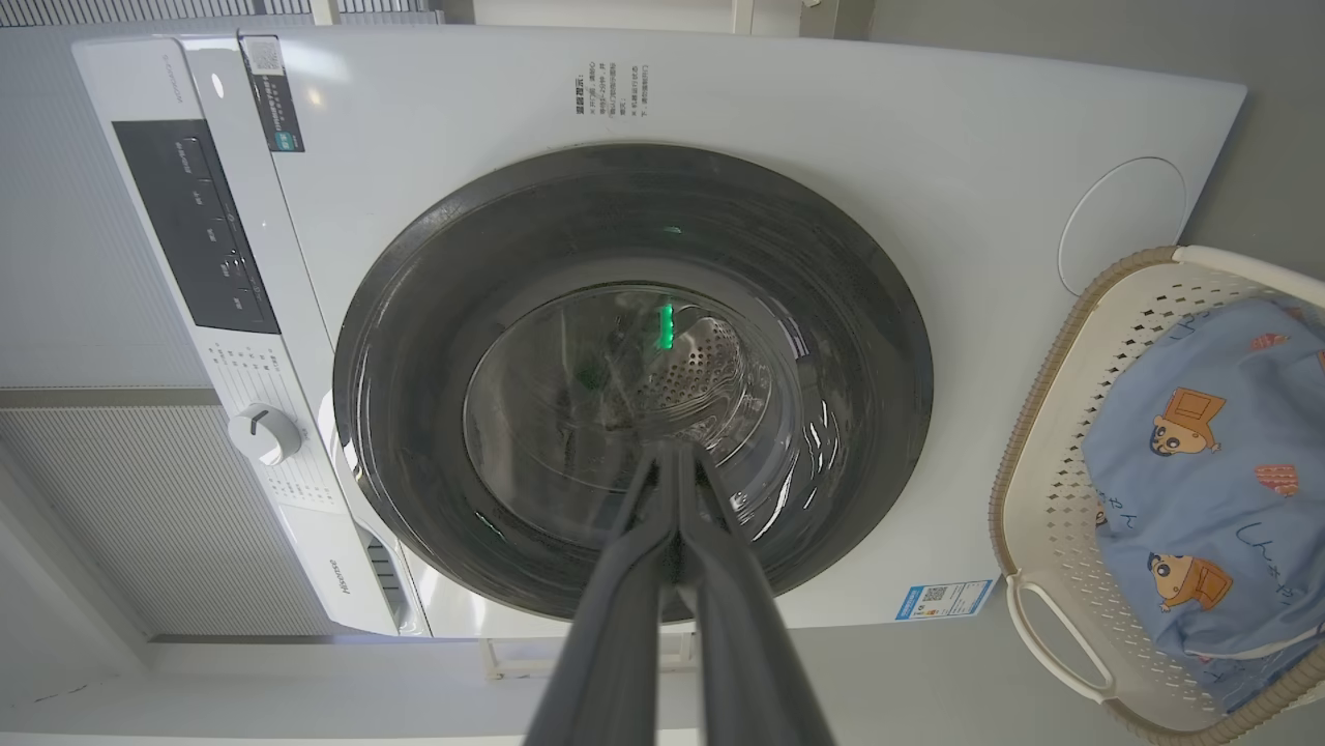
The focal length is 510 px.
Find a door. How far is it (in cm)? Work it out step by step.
Pixel: (413, 343)
Edges: (335, 411), (926, 340)
Size in the image = sqrt((926 - 335)**2 + (411 - 340)**2) = 595 px
Real size ~ 41.5 cm
Depth = focal length * real size / size in the image = 510 * 41.5 / 595 = 35.6 cm
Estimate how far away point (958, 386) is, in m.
0.43
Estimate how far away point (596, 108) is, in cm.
30.1
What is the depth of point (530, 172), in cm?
28.4
